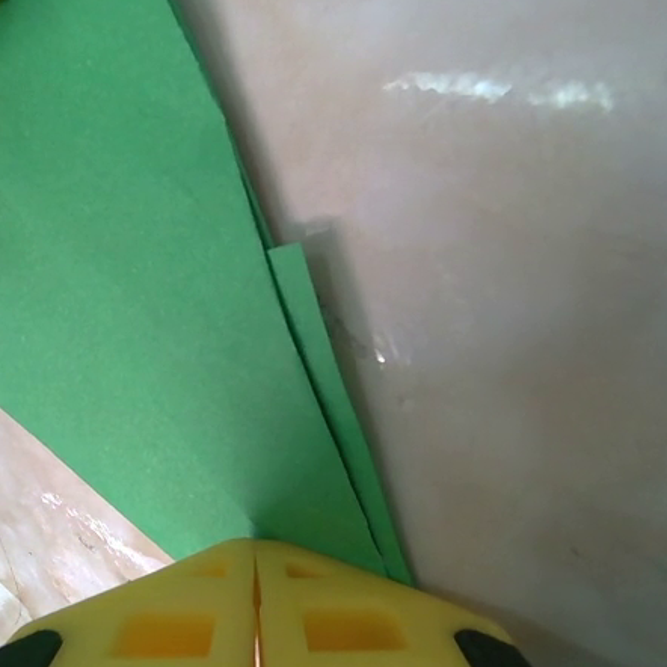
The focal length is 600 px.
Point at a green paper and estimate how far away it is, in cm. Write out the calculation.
Pixel: (287, 261)
Edges: (282, 246), (394, 578)
Size in pixels = sqrt((394 - 282)**2 + (578 - 246)**2) = 350 px
Real size ~ 4.3 cm
Distance from the camera = focal length * real size / size in pixels = 600 * 4.3 / 350 = 7.4 cm
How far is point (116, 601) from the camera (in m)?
0.070
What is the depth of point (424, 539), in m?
0.069
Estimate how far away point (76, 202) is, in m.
0.086
